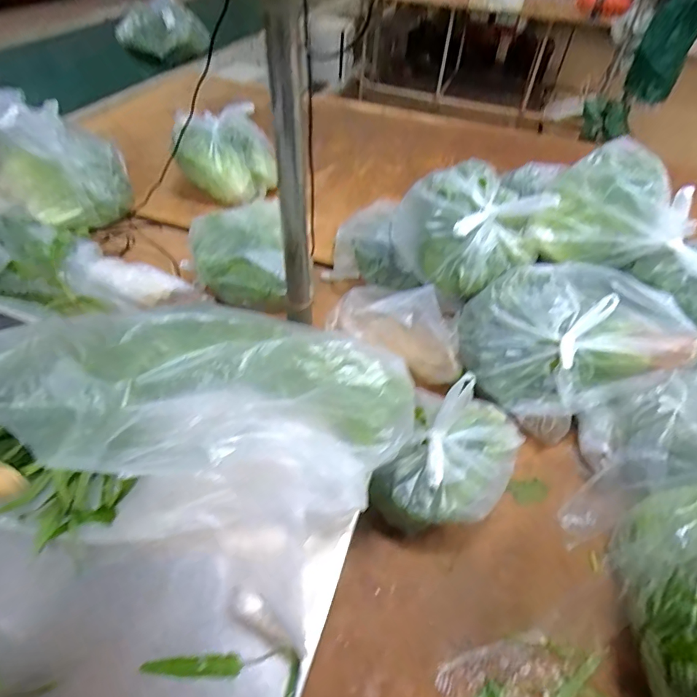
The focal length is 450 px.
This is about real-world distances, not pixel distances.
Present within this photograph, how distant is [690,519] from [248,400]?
48.9 cm

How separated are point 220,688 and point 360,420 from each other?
0.251 metres

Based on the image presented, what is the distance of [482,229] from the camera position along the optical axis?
71.5 centimetres

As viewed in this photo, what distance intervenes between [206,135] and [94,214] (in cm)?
29.8

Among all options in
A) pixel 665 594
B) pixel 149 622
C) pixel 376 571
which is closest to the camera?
pixel 149 622

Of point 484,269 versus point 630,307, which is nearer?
point 630,307

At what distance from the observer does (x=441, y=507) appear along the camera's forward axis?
53.8 centimetres

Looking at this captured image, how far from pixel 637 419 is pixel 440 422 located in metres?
0.277

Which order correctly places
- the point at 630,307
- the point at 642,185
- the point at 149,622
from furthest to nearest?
1. the point at 642,185
2. the point at 630,307
3. the point at 149,622

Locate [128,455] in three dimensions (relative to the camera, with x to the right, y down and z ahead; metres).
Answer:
(-0.198, 0.096, 0.397)

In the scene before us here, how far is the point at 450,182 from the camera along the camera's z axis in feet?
2.420

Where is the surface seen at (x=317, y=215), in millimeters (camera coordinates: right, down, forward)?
(-77, -332, 1111)

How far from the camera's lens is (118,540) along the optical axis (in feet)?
1.391

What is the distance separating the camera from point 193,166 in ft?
3.326

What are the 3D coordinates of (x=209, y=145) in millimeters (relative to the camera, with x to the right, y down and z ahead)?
(-317, -462, 1010)

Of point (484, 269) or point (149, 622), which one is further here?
point (484, 269)

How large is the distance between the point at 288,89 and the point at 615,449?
608 mm

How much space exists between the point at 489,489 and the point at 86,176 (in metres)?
1.009

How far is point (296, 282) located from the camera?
0.695m

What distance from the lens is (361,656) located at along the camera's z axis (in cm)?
49.2

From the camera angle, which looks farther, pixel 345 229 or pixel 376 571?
pixel 345 229

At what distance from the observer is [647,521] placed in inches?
20.73

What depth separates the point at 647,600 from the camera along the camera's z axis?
46.5cm
